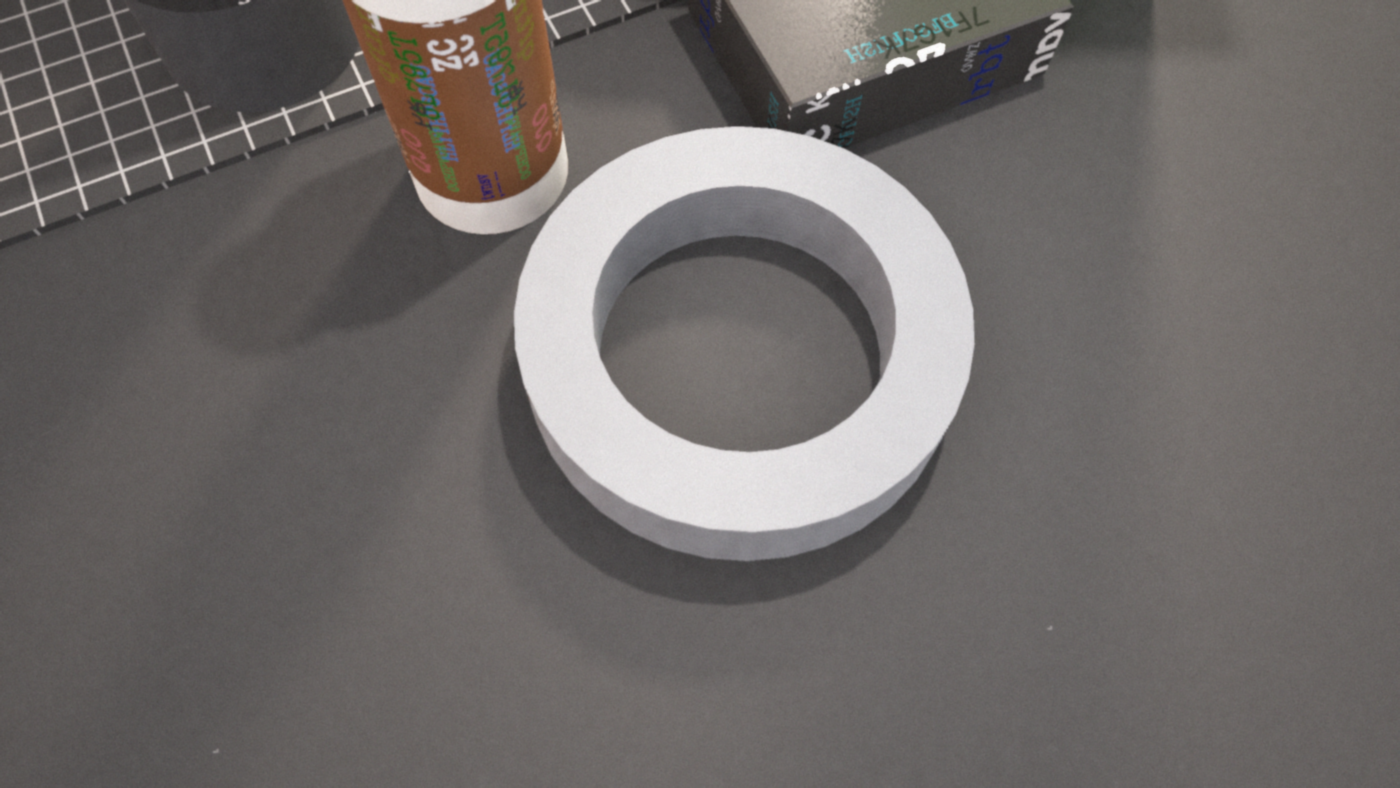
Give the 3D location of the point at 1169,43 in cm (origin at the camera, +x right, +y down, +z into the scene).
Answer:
(14.8, -11.0, 33.6)

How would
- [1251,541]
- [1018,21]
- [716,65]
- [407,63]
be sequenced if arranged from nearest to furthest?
[407,63], [1251,541], [1018,21], [716,65]

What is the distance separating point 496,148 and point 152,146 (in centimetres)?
11.6

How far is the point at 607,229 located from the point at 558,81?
7.6cm

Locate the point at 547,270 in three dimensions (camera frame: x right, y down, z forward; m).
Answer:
(-0.039, -0.031, 0.271)

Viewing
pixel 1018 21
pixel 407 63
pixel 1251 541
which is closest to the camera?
pixel 407 63

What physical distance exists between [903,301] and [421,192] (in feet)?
0.449

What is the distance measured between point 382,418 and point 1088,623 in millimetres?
185

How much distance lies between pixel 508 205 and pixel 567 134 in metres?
0.038

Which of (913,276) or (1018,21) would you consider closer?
(913,276)

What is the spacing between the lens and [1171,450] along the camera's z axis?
0.278m

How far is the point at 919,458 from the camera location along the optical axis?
0.822 ft

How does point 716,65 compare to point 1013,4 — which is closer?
point 1013,4

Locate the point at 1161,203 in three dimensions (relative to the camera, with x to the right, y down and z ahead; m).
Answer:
(0.134, -0.055, 0.311)

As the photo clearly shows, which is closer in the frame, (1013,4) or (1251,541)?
(1251,541)

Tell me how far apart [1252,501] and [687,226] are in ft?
0.537

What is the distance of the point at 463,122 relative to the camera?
0.259 m

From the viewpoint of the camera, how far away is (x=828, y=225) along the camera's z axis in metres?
0.285

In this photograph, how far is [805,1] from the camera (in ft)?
0.993

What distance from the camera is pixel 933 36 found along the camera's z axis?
0.977ft

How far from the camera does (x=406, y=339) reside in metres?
0.289

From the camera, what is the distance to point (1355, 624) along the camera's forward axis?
0.851 ft

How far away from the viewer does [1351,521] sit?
0.887 ft
